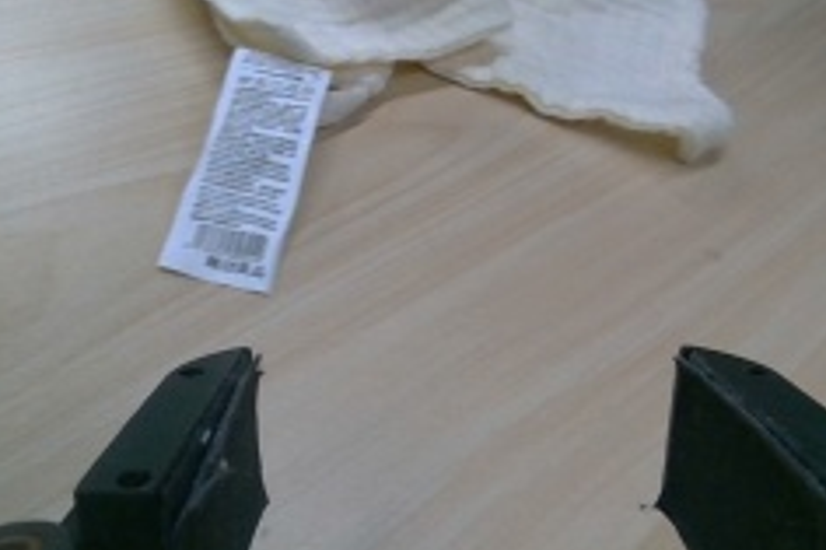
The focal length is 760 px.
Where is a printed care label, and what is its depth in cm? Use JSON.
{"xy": [236, 215], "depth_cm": 20.3}
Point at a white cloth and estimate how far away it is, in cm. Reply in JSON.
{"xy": [547, 15], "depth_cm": 31.7}
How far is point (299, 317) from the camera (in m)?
0.193
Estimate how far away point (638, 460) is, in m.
0.192
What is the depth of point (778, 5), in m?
0.395
